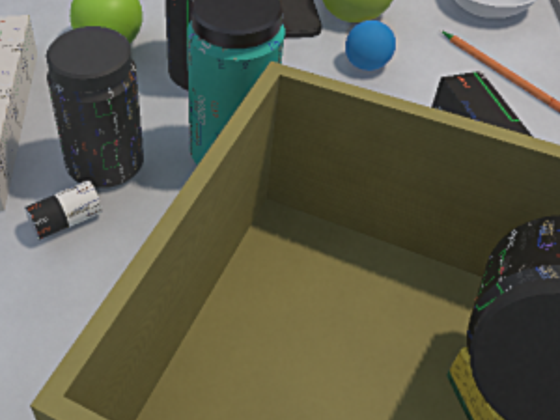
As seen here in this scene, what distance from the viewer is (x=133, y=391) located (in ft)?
1.243

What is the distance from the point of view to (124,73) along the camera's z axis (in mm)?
454

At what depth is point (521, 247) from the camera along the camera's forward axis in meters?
0.370

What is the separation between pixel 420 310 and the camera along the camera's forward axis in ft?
1.554

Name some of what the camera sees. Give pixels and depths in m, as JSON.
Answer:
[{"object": "battery", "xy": [64, 210], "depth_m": 0.475}, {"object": "pen", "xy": [506, 73], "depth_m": 0.638}]

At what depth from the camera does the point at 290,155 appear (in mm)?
483

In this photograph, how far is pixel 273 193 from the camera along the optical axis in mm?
517
